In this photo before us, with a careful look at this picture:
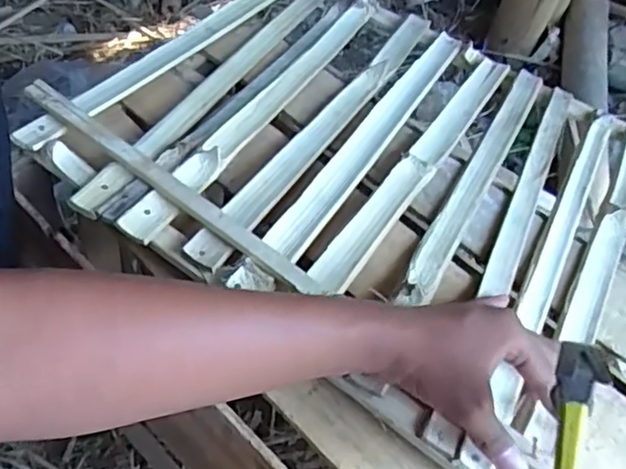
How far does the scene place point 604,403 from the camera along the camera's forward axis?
51.1 cm

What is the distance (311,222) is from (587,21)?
34.61 inches

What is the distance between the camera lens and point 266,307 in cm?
38.2

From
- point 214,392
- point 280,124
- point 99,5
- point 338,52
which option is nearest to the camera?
point 214,392

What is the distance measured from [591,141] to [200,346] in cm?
52.9

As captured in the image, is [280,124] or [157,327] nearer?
[157,327]

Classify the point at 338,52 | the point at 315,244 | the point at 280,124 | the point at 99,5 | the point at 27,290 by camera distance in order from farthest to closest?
the point at 99,5 > the point at 338,52 > the point at 280,124 > the point at 315,244 > the point at 27,290

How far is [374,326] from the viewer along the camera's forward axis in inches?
15.59

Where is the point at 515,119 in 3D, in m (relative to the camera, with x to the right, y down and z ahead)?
(0.221, -0.128, 0.706)

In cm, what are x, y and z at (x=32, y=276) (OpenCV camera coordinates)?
(-15.1, 2.3, 32.4)

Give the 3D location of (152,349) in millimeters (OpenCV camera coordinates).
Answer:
(-88, 63, 341)

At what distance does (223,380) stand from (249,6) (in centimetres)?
48.9

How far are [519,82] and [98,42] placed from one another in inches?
28.40

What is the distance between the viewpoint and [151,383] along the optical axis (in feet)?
1.14

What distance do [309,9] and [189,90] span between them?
0.22m

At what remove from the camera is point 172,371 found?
0.35 m

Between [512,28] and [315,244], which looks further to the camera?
[512,28]

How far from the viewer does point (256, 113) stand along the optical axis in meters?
0.60

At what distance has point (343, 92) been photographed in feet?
2.19

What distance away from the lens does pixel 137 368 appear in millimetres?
338

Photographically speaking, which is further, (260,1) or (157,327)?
(260,1)

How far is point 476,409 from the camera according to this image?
0.40 metres

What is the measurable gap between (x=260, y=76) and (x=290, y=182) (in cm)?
15.0
